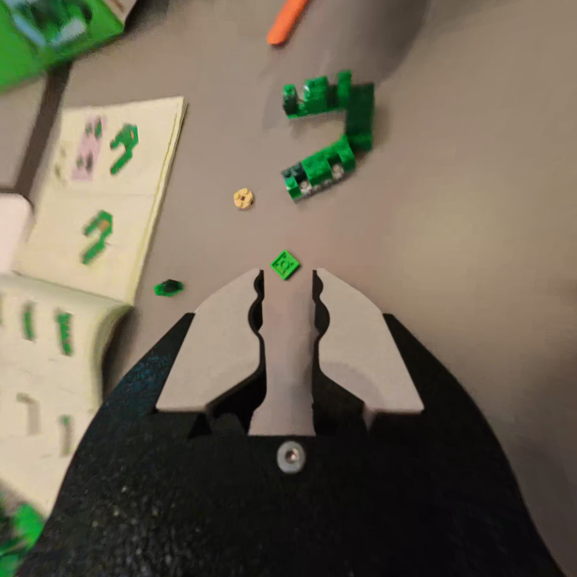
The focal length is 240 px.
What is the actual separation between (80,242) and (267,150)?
0.689 feet

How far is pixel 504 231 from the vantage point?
139mm

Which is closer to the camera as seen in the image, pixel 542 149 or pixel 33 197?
pixel 542 149

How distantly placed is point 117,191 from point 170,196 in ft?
0.217

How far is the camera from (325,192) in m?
0.176

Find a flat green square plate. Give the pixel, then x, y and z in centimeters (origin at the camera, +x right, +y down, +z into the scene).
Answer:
(285, 264), at (-0.2, -1.7, 17.4)

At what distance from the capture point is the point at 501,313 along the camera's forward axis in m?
0.135

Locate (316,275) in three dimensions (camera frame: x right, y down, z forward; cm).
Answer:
(1.4, -0.7, 12.0)

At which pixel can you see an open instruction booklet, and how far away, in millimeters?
[103,187], 247 millimeters

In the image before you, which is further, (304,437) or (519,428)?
(519,428)

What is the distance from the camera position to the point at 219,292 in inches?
4.19

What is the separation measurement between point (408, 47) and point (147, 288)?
0.273 m

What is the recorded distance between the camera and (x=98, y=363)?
0.195m

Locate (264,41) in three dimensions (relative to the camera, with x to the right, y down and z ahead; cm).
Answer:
(-2.1, -21.6, 21.1)

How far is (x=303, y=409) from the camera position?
159 millimetres

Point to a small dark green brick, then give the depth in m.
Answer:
(168, 287), 0.190 m

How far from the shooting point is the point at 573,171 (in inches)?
5.24

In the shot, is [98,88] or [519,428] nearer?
[519,428]

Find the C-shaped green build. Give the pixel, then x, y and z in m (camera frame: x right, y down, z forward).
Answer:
[360, 118], at (0.045, -0.107, 0.153)

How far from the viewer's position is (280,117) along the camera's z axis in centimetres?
19.6

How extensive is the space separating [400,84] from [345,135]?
59 millimetres
